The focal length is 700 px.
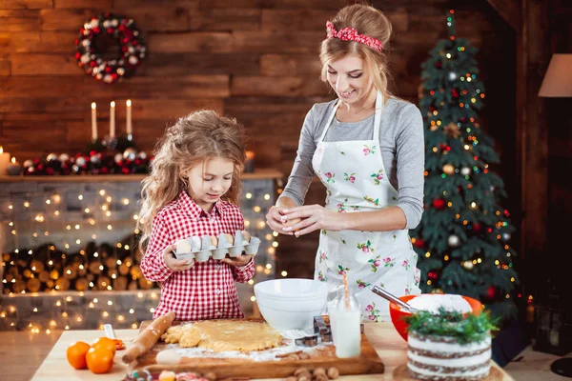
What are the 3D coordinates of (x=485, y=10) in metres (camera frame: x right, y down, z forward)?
(1.43, -1.29, 5.04)

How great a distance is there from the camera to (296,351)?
5.35 feet

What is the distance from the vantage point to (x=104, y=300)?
15.1 feet

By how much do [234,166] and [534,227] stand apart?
3384mm

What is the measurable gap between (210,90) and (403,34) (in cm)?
144

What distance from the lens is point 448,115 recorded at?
14.4 feet

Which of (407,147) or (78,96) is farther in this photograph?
(78,96)

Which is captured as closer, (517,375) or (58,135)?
(517,375)

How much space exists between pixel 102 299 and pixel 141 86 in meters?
1.49

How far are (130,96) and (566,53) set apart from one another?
9.61 feet

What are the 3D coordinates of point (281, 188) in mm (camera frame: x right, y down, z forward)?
(-30, -16, 4828)

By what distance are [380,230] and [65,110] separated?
3.42 metres

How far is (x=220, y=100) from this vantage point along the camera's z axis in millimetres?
4992

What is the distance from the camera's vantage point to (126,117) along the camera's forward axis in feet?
16.2

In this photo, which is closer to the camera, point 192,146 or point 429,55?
point 192,146

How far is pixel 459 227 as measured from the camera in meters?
4.30

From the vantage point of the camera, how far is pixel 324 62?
223 cm

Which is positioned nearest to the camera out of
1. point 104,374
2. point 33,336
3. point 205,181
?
point 104,374

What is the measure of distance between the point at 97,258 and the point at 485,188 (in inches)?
100

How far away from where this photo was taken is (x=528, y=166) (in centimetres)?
486

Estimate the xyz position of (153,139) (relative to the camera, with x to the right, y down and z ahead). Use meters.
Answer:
(-0.93, -0.36, 4.96)

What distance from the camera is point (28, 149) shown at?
4.93 metres

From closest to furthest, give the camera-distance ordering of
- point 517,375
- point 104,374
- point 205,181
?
point 104,374
point 205,181
point 517,375
